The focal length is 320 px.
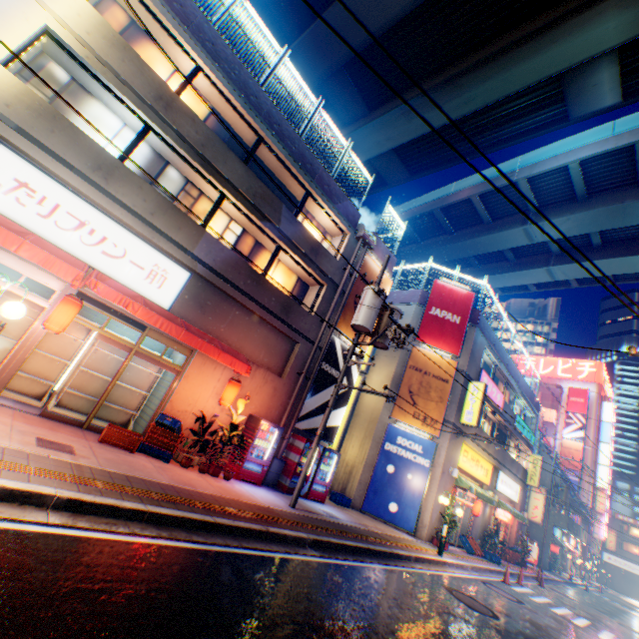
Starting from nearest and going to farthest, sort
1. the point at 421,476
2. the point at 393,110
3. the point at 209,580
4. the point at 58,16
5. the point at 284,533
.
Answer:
the point at 209,580, the point at 284,533, the point at 58,16, the point at 421,476, the point at 393,110

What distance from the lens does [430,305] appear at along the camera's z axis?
19328 mm

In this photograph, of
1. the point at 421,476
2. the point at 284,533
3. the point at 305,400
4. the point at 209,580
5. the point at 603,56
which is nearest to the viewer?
the point at 209,580

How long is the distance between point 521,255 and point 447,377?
19.4 metres

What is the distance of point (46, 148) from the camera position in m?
7.88

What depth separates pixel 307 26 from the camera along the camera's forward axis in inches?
830

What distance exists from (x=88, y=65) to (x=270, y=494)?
1346 cm

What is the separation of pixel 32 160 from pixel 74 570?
29.9 feet

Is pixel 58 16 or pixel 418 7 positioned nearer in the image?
pixel 58 16

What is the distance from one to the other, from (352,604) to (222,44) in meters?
16.0

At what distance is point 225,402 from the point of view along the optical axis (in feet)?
34.0

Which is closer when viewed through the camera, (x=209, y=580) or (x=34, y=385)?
(x=209, y=580)

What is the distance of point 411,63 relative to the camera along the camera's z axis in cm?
2083

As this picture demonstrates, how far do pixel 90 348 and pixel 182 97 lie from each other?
902 centimetres

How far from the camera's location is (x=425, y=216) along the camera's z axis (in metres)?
30.8

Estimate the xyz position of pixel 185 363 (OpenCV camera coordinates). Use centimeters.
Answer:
(-436, 144, 1038)

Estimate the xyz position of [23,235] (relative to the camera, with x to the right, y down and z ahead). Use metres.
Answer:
(-6.67, -1.90, 7.20)

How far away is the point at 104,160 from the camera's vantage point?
28.5 ft

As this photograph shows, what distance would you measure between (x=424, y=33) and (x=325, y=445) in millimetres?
24286

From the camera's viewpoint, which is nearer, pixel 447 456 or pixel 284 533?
pixel 284 533

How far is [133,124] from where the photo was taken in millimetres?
9891

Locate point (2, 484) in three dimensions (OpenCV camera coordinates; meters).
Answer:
(-4.12, 2.15, 4.16)

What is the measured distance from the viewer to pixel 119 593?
3.48 meters
